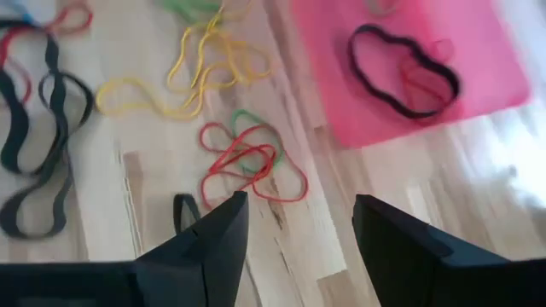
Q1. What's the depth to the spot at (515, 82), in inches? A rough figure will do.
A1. It's 13 in away.

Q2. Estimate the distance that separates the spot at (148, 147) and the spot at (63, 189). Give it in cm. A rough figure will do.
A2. roughly 8 cm

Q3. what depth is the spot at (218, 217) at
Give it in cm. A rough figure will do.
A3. Roughly 8 cm from the viewpoint.

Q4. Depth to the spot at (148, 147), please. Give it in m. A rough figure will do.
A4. Its depth is about 0.26 m.

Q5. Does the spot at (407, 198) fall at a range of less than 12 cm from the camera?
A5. nope

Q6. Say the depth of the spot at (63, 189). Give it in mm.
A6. Its depth is about 241 mm.

